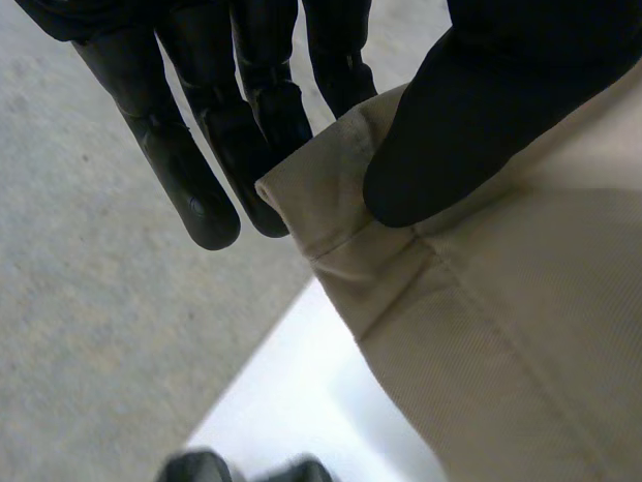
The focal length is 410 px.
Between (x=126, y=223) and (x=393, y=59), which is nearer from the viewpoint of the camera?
(x=126, y=223)

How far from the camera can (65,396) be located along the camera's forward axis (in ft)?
1.556

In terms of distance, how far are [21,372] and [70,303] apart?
91 mm

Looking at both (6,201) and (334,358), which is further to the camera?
(6,201)

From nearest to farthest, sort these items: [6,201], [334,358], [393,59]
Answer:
[334,358]
[6,201]
[393,59]

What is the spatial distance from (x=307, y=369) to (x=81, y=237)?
12.22 inches

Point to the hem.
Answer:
(339, 228)

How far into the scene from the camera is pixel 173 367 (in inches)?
20.34

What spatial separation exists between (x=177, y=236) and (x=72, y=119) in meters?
0.180

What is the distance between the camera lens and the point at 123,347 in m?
0.495

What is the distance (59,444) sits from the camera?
1.552 feet

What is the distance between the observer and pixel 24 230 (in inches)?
17.95

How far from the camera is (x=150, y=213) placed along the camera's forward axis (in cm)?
50.4

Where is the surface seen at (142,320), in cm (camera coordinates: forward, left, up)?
(50.2, 22.3, -9.9)

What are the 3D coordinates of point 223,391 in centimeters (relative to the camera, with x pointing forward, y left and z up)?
(53.9, 13.0, -20.1)

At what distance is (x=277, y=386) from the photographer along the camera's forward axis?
432 mm

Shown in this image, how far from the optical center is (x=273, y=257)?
562 mm

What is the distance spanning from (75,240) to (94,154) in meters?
0.104
